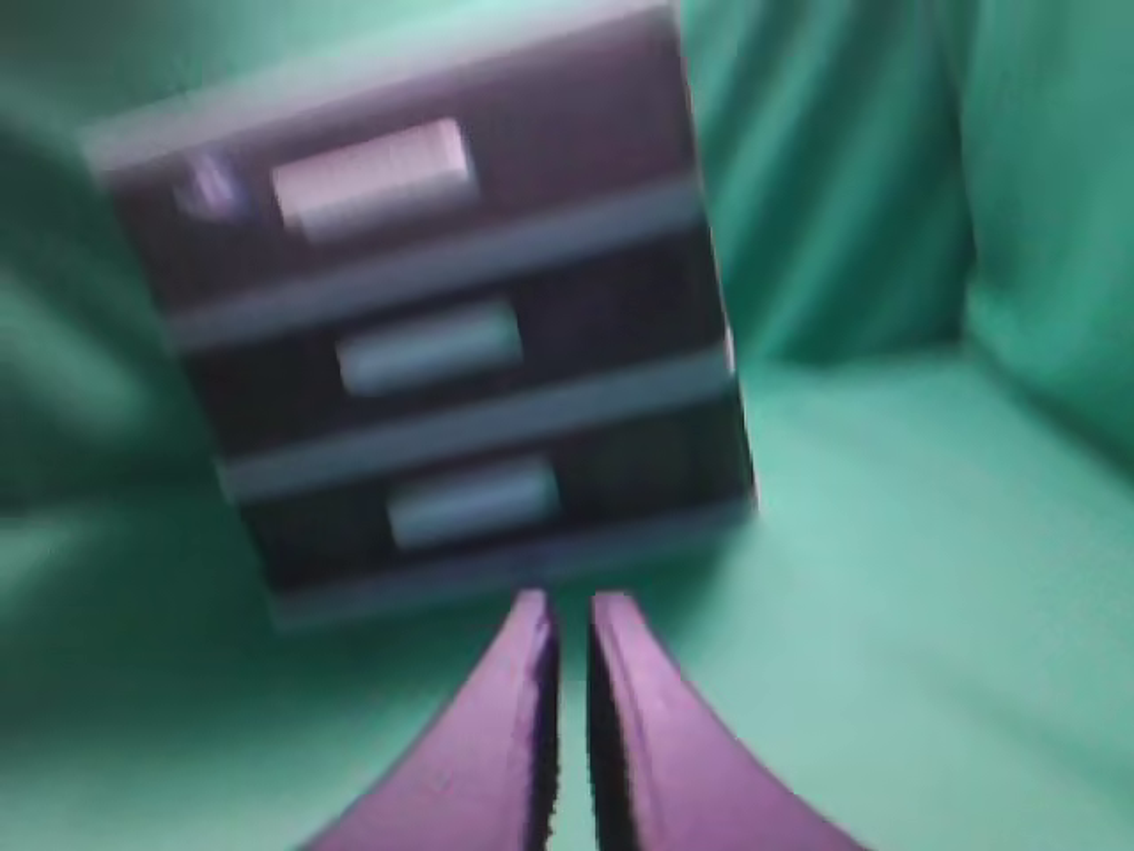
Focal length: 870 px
Let me know the length of the drawer.
A) 7.1 inches B) 12.5 inches C) 4.0 inches
Answer:
B) 12.5 inches
Compared to 2 inches, is the drawer wider?
A) Yes B) No
Answer:
A) Yes
Give me the range from the camera to the drawer.
A) 35.9 inches B) 18.5 inches C) 9.5 inches
Answer:
B) 18.5 inches
